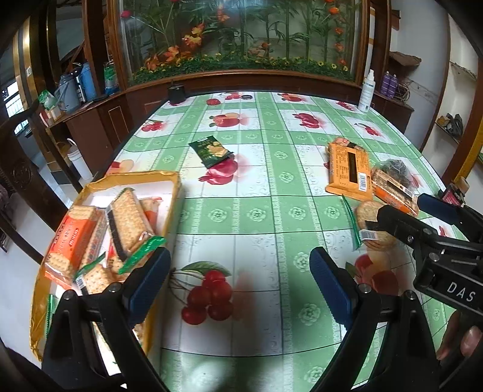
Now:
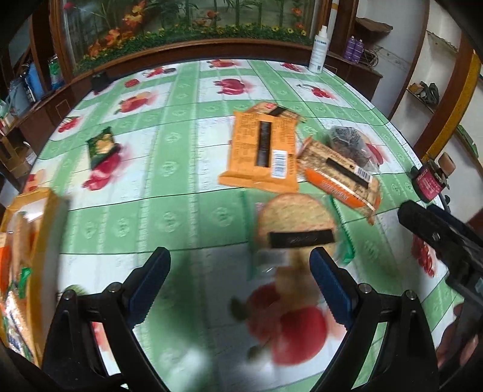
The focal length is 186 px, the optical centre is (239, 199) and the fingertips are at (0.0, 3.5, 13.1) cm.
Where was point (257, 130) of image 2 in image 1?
[347, 158]
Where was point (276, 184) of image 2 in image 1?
[360, 194]
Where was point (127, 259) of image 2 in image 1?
[267, 238]
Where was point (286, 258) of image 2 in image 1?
[375, 236]
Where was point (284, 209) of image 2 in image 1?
[369, 209]
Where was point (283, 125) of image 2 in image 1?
[361, 156]
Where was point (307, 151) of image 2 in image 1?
[375, 175]
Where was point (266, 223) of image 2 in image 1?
[362, 215]
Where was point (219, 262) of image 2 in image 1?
[335, 240]
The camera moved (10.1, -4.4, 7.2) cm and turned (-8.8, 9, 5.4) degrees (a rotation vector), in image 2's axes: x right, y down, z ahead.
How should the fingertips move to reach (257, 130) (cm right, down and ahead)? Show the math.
Same point in image 1: (347, 158)
Lens distortion: too large to triangulate
Estimated depth ≈ 19.0 cm
Right of the camera ≈ 1.9 cm
Down from the camera ≈ -7.4 cm
Offset = (right, down, depth) − fingertips = (1.9, -7.4, 19.0) − (0.0, 3.5, 13.1) = (1.9, -10.9, 5.9) cm
Would the fingertips close on that exact spot? no
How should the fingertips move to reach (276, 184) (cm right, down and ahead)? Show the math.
Same point in image 1: (360, 194)
Lens distortion: too large to triangulate
Estimated depth ≈ 18.1 cm
Right of the camera = (x − centre x) × depth ÷ focal length = (276 − 239) × 18.1 ÷ 186 = 3.6 cm
Down from the camera = (y − centre y) × depth ÷ focal length = (184 − 199) × 18.1 ÷ 186 = -1.5 cm
Offset = (right, down, depth) − fingertips = (3.6, -1.5, 18.1) − (0.0, 3.5, 13.1) = (3.6, -5.0, 5.0) cm
Would the fingertips close on that exact spot? no
